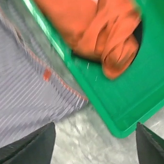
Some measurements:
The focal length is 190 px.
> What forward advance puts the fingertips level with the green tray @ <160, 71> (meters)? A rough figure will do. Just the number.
0.22
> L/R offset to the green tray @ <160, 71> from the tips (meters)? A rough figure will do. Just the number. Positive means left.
-0.13
